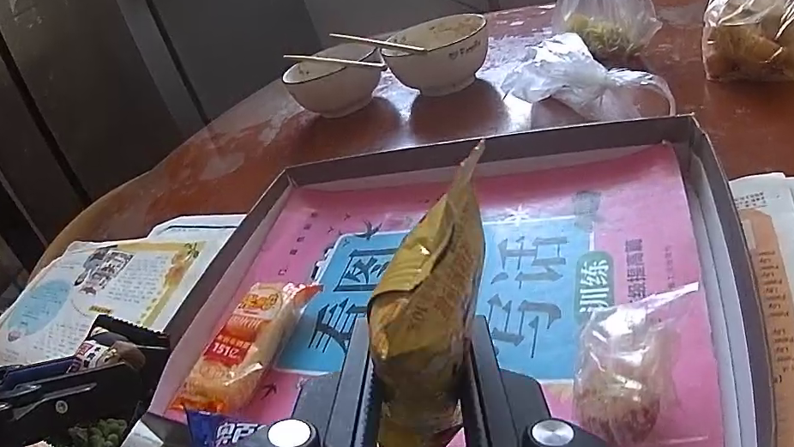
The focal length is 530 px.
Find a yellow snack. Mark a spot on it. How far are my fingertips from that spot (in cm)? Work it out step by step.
Where the fingertips would meet: at (427, 341), depth ≈ 12.9 cm
Yellow snack: at (421, 306), depth ≈ 9.3 cm
Forward = object depth - fingertip depth = 9.3 - 12.9 = -3.6 cm
Right of the fingertips ≈ -0.1 cm
Down from the fingertips ≈ -1.7 cm
Straight-line distance = √(forward² + right² + down²) = √((-3.6)² + (-0.1)² + (-1.7)²) = 4.0 cm
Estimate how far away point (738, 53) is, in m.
0.373
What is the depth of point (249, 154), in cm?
57.7
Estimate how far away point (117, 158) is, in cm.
105.1
